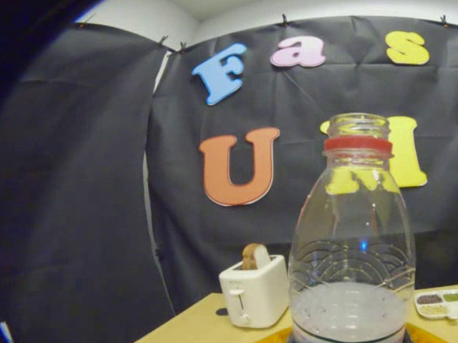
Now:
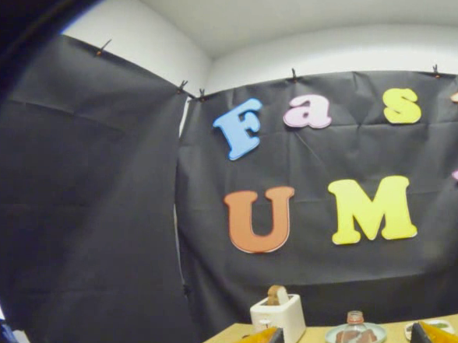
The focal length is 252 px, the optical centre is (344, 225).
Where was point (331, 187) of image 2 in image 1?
[324, 126]
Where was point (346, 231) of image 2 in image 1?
[341, 179]
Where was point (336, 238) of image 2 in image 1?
[329, 187]
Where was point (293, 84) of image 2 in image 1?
[283, 28]
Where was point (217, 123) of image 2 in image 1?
[196, 70]
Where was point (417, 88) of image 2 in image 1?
[424, 33]
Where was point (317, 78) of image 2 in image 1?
[310, 22]
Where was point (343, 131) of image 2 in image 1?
[339, 69]
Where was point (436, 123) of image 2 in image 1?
[446, 67]
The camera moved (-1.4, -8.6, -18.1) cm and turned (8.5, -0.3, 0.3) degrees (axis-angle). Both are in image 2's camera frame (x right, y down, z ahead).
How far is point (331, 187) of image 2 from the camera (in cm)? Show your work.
Match in image 1: (324, 126)
Lens distortion: too large to triangulate
Depth by eye: about 105.8 cm
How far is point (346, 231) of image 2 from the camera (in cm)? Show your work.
Match in image 1: (341, 179)
Lens distortion: too large to triangulate
Depth by eye: about 102.9 cm
